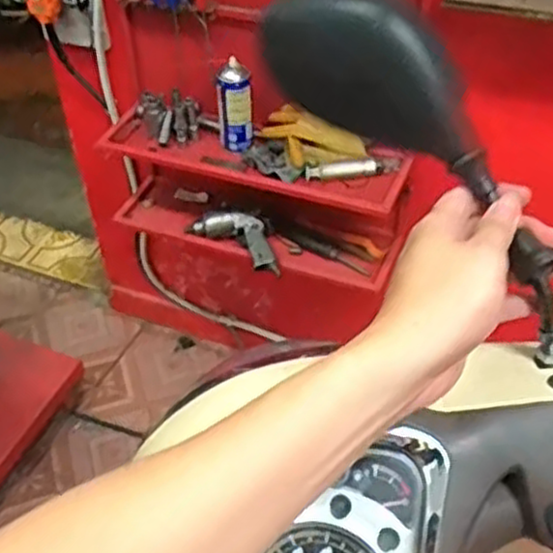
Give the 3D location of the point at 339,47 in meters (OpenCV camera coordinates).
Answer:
(0.038, -0.140, 0.454)

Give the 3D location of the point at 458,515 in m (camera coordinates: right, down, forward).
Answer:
(0.103, 0.135, 0.432)

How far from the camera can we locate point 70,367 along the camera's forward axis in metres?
1.836

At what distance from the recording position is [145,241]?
1838 millimetres

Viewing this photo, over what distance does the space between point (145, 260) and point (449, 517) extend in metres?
1.558

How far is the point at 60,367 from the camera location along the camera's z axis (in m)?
1.855

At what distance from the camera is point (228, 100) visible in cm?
136.7

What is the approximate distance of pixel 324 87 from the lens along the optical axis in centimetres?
48.2

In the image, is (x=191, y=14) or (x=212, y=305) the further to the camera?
(x=212, y=305)

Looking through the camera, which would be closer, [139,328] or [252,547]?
[252,547]

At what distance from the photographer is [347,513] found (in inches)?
17.65

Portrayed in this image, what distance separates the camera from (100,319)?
83.39 inches

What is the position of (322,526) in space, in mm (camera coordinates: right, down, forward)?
(27, 147, 449)

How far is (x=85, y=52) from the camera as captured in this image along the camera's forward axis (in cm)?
151.8

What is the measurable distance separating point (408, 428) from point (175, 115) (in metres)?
1.127

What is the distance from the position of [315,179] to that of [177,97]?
0.340m

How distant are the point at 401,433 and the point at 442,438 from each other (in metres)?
0.026

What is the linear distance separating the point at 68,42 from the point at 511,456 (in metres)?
1.326

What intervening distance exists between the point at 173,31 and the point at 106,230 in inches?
25.26

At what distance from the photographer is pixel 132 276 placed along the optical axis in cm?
199.0

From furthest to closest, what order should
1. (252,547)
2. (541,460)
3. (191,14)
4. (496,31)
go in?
(191,14), (496,31), (541,460), (252,547)

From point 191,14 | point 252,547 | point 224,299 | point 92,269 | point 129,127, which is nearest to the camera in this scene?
point 252,547
